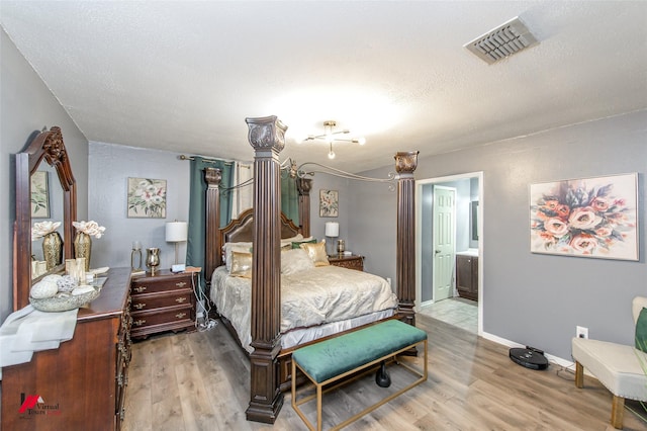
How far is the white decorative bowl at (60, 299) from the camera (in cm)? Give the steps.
Edge pixels: (30, 304), (100, 291)
True size ≈ 39.1 cm
Size in the image = √((100 - 30)² + (304 - 291)²) = 71 px
Focal length ≈ 260 px
Depth = focal length · true size / size in the image = 260 · 39.1 / 71 = 143.2 cm
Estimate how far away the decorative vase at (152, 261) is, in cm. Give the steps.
Edge pixels: (152, 247), (152, 275)
True size ≈ 36.5 cm
Size in the image = 275 - 247 = 28 px
Depth = focal length · true size / size in the image = 260 · 36.5 / 28 = 338.9 cm
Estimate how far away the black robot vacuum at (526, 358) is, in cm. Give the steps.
Edge pixels: (508, 352), (548, 363)
True size ≈ 42.9 cm
Size in the image = √((548 - 508)² + (363 - 352)²) = 41 px
Depth = focal length · true size / size in the image = 260 · 42.9 / 41 = 272.0 cm
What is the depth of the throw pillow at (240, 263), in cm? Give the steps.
Edge pixels: (241, 251), (241, 277)
True size ≈ 31.7 cm
Size in the image = 277 - 251 = 26 px
Depth = focal length · true size / size in the image = 260 · 31.7 / 26 = 317.0 cm
